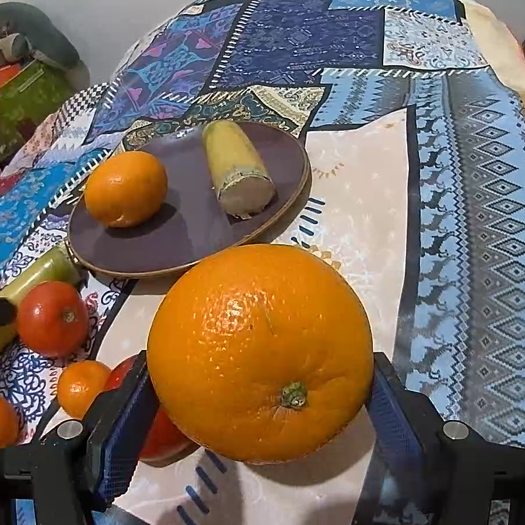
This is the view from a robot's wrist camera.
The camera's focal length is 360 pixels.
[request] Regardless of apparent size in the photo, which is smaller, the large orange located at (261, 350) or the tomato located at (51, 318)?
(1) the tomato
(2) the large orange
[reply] 1
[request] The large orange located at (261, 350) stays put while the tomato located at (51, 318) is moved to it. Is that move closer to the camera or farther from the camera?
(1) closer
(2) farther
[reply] 1
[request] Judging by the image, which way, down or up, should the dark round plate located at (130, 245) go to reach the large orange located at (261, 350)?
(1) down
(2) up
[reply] 1
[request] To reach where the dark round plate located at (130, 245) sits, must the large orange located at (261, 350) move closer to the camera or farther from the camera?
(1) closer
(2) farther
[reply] 2
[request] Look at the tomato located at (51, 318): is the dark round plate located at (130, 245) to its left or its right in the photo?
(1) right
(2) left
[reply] 1
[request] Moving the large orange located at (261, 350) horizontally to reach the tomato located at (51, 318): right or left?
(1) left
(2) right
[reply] 1
